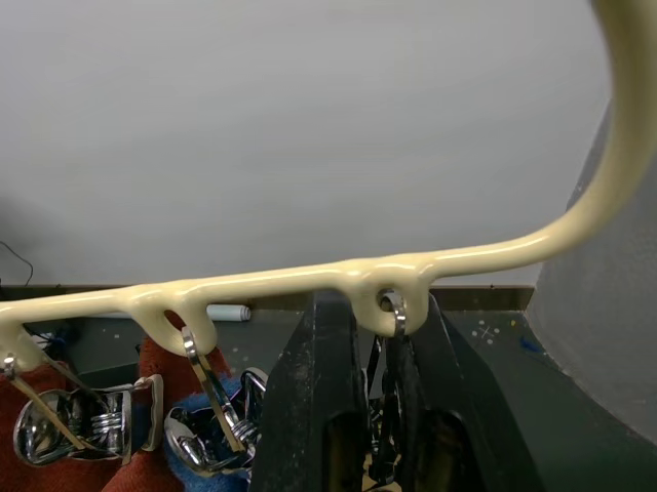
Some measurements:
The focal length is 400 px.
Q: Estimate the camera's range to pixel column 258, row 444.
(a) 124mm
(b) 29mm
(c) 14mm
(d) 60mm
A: d
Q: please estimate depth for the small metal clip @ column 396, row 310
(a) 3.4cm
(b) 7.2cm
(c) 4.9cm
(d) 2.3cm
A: b
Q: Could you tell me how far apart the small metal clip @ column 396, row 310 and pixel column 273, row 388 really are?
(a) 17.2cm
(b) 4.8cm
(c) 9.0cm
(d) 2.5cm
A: d
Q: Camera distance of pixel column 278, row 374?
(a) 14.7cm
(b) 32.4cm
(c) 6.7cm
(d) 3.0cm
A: c
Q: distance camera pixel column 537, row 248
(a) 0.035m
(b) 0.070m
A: b
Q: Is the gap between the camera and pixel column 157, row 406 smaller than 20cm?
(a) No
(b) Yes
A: b
